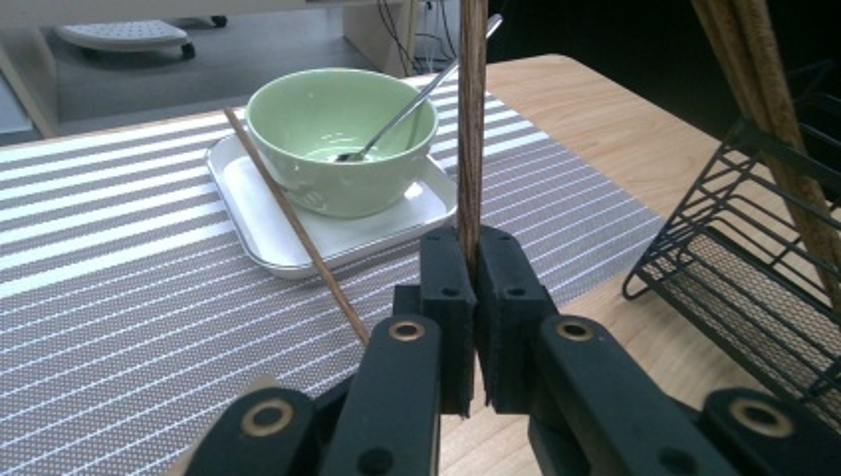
Question: Any idea how wide the green bowl is (centimetres)?
Answer: approx. 9.9 centimeters

Question: Is the grey-and-white striped placemat or the green bowl the nearer one?
Answer: the grey-and-white striped placemat

Question: If I'm looking through this camera, how far away is the white tray (centimetres)?
Answer: approx. 28.5 centimeters

Question: Find the distance between the brown chopstick at (278, 195) and the camera. Measure in centimetres.
Answer: approx. 27.7 centimeters

